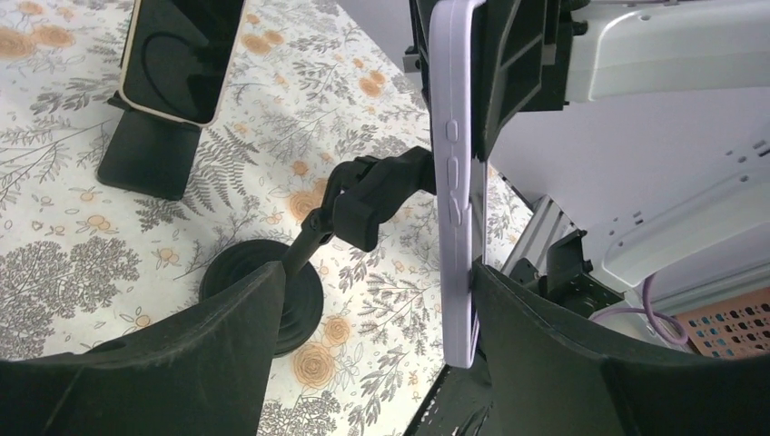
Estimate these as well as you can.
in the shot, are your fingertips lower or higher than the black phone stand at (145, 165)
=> Lower
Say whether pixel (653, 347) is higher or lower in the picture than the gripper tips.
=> Lower
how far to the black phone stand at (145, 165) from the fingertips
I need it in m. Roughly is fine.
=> Approximately 0.31 m
